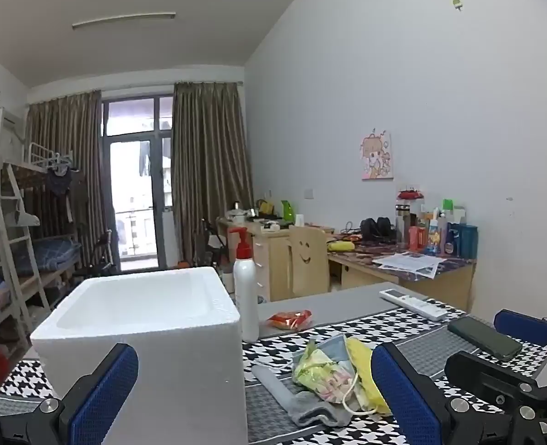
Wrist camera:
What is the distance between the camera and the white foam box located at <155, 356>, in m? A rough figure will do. roughly 0.18 m
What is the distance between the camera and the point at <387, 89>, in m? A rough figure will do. roughly 1.52 m
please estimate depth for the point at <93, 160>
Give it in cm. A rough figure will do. roughly 324 cm
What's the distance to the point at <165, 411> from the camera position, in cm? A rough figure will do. roughly 18 cm
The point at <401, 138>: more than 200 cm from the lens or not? no
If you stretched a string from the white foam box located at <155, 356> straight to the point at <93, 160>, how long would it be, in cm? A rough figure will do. roughly 399 cm
